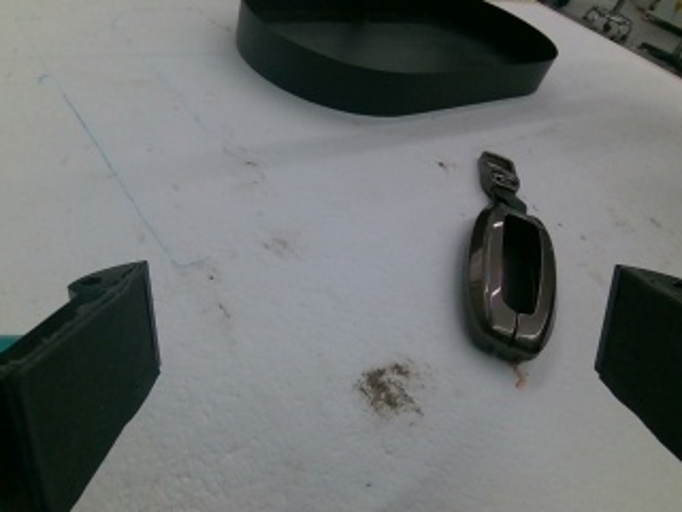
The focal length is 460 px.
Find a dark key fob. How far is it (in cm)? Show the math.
Pixel: (510, 261)
Edge pixels: (467, 258), (553, 258)
Span in the image = 553 - 467 = 86 px
True span ~ 4.1 cm
Depth = focal length * true span / span in the image = 460 * 4.1 / 86 = 21.9 cm
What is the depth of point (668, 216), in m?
0.31
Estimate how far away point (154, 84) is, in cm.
26.0
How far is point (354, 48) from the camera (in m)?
0.36
